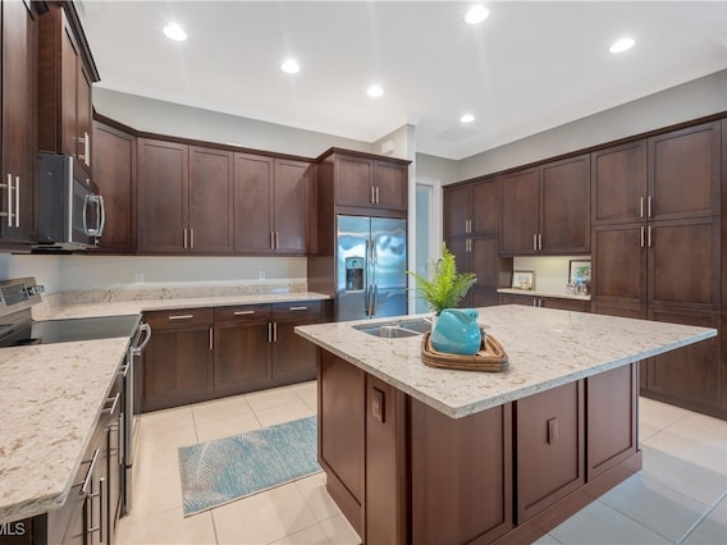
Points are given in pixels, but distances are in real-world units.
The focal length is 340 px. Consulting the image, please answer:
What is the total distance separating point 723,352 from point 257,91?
191 inches

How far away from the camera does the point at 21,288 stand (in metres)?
1.86

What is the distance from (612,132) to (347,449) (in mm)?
4394

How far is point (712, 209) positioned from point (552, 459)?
273cm

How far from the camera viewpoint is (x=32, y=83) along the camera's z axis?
147cm

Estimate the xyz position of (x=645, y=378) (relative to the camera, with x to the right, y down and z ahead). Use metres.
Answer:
(2.69, 1.01, 3.37)

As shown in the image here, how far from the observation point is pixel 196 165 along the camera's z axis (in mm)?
3398

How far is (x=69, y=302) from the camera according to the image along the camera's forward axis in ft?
9.76

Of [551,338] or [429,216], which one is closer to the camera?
[551,338]

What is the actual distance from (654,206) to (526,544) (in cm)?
318

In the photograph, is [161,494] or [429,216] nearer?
[161,494]

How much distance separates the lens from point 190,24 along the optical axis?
2539mm

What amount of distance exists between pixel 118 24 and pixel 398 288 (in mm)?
3500

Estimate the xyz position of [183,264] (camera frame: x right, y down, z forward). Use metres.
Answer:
(-1.97, -0.09, 3.57)

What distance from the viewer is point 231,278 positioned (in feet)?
12.6

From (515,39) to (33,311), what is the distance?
4.25 m

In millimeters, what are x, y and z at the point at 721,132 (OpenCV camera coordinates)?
(2906, -1144, 2909)

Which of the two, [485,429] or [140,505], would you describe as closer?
[485,429]

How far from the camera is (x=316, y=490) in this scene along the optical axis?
199cm

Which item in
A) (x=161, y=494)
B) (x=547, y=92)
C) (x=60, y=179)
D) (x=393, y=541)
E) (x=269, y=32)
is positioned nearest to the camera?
(x=393, y=541)

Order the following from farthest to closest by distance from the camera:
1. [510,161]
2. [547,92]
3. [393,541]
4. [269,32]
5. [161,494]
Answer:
[510,161] > [547,92] > [269,32] > [161,494] > [393,541]

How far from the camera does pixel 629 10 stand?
8.40 feet

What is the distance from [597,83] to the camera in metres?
3.61
